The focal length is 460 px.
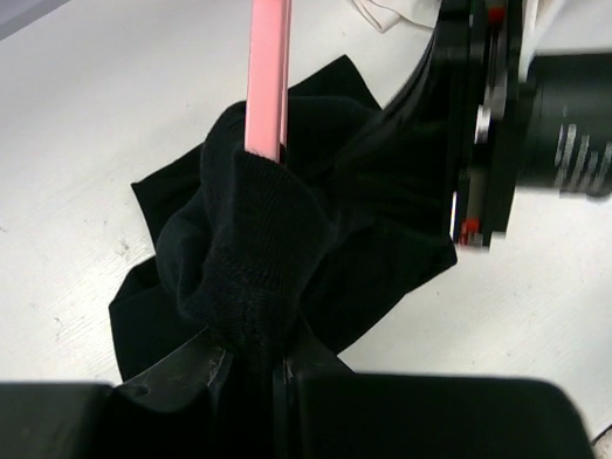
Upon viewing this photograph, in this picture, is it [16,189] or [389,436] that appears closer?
[389,436]

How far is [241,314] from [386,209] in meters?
0.151

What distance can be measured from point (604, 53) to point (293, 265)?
156 mm

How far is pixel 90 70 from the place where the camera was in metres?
0.496

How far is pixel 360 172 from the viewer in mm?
228

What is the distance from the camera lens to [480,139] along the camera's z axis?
179 millimetres

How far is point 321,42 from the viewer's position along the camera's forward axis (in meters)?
0.521

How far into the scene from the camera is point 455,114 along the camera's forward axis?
6.89 inches

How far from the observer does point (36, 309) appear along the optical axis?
1.402ft

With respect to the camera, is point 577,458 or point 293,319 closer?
point 577,458

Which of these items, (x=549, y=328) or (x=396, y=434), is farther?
(x=549, y=328)

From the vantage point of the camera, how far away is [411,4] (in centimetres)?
52.8

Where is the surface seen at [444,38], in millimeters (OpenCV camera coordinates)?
(48, -67, 167)

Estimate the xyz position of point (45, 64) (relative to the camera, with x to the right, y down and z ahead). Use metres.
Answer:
(-0.289, -0.182, 0.494)

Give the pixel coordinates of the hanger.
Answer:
[268,47]

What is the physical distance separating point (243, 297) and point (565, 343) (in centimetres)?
45.5

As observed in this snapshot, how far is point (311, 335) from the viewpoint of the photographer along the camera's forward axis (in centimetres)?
10.5

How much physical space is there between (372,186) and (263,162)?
13.2 cm
